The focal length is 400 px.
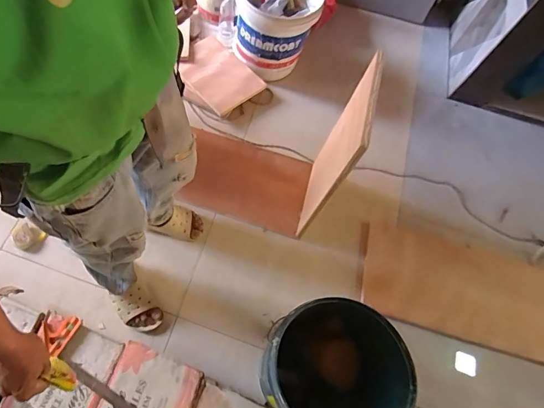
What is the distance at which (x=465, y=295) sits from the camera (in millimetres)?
1453

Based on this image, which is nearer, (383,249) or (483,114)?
(383,249)

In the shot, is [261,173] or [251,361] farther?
[261,173]

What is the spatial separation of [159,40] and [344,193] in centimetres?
112.4

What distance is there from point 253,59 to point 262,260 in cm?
78.3

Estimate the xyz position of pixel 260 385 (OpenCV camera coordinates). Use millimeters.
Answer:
(-40, 493, 1108)

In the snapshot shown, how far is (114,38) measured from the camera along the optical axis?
13.02 inches

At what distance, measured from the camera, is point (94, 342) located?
94.4 centimetres

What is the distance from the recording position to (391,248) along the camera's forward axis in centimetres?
137.3

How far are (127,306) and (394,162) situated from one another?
3.709 feet

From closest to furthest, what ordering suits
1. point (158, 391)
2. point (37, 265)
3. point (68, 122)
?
1. point (68, 122)
2. point (158, 391)
3. point (37, 265)

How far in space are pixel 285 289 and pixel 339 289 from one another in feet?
0.598

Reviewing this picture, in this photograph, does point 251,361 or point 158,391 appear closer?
point 158,391

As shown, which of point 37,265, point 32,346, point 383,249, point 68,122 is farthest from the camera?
point 383,249

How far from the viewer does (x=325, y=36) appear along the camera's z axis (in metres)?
1.866

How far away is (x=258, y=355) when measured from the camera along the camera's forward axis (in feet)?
3.838

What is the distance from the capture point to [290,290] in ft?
4.280

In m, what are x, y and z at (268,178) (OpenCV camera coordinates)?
(-0.024, -0.091, 1.432)

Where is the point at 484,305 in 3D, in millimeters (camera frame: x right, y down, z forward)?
(660, 325, 1435)

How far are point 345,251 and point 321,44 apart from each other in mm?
1005

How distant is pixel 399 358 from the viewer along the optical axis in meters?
0.950

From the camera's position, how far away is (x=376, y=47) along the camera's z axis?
1840mm

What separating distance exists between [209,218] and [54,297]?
0.538 meters
